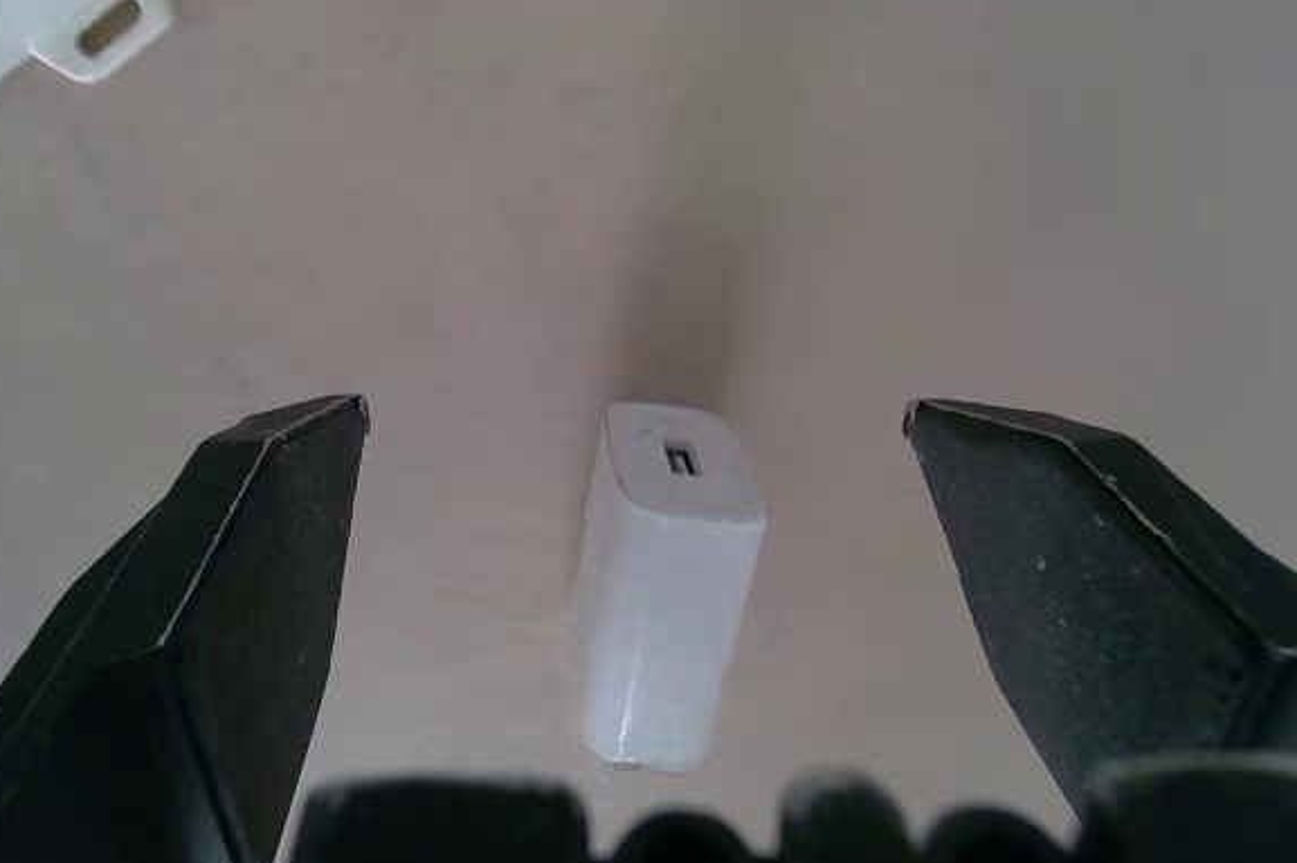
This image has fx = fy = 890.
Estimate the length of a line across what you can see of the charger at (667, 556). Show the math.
Real size ≈ 6.1 cm
Endpoints: (624, 768), (698, 409)
Size in pixels = sqrt((698 - 624)^2 + (768 - 409)^2) = 367 px
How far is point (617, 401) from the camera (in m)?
0.17
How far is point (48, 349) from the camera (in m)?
0.15
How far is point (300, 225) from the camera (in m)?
0.15
